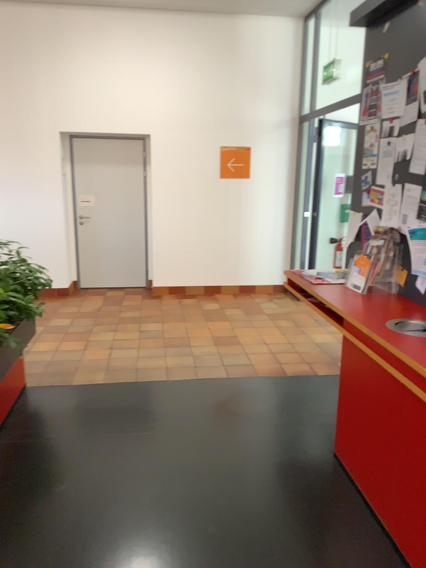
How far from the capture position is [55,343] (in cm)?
439

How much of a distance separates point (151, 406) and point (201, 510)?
3.64ft

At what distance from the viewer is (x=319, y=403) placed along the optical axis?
3.36m

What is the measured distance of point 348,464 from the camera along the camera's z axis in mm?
2547

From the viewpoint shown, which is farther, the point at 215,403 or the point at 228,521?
the point at 215,403

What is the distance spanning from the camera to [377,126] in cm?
311

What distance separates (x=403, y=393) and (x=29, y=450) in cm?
209

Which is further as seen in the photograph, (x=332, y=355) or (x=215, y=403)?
(x=332, y=355)

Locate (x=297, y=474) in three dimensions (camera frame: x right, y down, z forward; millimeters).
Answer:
(465, 1075, 2566)

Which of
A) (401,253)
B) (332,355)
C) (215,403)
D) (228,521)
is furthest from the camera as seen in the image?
(332,355)

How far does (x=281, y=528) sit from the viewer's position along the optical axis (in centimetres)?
219

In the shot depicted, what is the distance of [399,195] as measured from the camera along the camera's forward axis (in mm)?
2953

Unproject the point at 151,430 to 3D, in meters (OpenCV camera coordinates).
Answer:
(-0.39, 0.97, 2.98)

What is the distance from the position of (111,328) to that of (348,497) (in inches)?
122

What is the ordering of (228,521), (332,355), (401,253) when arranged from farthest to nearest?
(332,355)
(401,253)
(228,521)

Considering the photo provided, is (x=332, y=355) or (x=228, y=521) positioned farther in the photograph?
(x=332, y=355)

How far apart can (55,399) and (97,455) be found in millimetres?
802

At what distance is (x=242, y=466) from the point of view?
8.63 ft

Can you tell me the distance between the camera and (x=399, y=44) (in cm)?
286

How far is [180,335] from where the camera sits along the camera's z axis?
15.6 ft

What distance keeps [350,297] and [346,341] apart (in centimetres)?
35

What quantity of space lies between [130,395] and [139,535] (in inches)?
54.9

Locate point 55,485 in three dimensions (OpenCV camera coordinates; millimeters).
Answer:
(-812, 1079, 2439)
